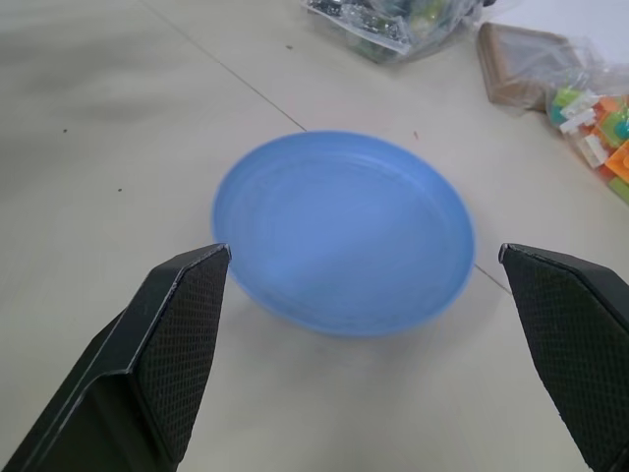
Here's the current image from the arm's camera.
Prompt: Estimate the camera's range to the plate located at column 343, row 230. Give it in cm.
Response: 30.0 centimeters.

Prompt: From the camera's point of view, is pixel column 332, row 364 or pixel column 439, row 210 farther away?
Response: I think pixel column 439, row 210.

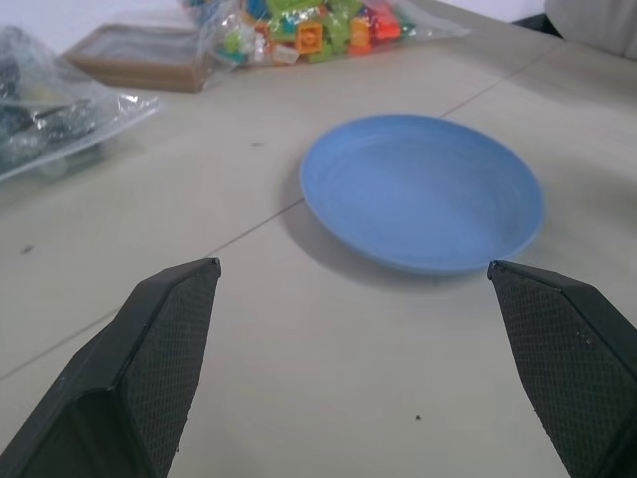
Prompt: Estimate the camera's range to the flat brown box located at column 139, row 60. Give it in cm.
Response: 46.5 centimeters.

Prompt: From the camera's point of view, is pixel column 376, row 305 or pixel column 571, row 38 farther away?
Response: I think pixel column 571, row 38.

